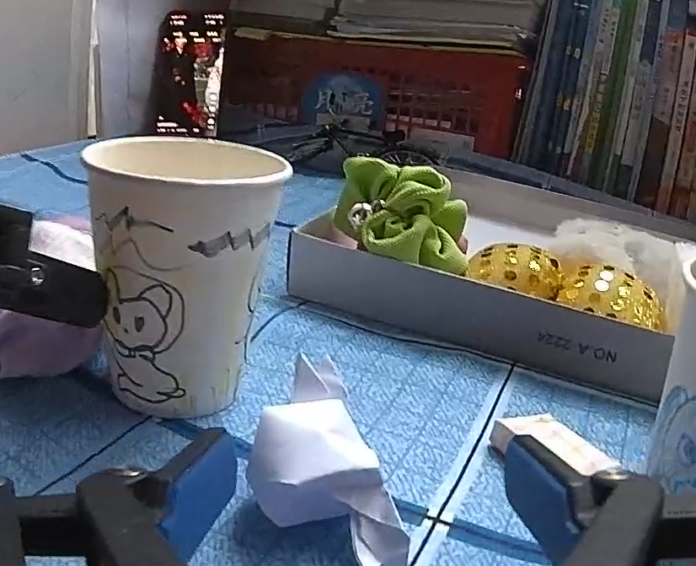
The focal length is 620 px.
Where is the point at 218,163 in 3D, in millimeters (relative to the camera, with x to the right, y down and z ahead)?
(-52, -48, 245)

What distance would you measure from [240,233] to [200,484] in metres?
0.106

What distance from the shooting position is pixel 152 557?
0.225ft

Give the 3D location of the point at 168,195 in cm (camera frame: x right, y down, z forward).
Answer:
(-5.4, -2.6, 18.1)

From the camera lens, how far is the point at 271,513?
168 mm

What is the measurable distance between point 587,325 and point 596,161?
40.2cm

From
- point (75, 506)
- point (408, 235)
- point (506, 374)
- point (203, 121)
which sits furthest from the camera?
point (203, 121)

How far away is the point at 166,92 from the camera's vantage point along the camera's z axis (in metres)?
0.663

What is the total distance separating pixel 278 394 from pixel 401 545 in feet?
0.311

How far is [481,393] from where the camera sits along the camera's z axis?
0.252 m

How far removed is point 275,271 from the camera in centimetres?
35.0

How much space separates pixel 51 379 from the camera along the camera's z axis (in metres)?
0.231

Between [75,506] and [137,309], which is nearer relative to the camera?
[75,506]

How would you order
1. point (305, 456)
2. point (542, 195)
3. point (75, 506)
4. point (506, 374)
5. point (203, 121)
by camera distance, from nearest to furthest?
point (75, 506) → point (305, 456) → point (506, 374) → point (542, 195) → point (203, 121)

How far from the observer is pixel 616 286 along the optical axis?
0.924 feet

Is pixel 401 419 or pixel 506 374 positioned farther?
pixel 506 374

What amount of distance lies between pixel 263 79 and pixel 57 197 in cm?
33.8

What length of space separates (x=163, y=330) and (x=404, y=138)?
0.484 m

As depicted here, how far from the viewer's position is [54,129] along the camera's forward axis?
0.566m

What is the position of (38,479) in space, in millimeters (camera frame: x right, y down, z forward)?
(-101, 63, 179)

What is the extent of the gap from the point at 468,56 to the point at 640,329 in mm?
422

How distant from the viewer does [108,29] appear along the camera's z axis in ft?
1.963

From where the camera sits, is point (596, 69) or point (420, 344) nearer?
point (420, 344)
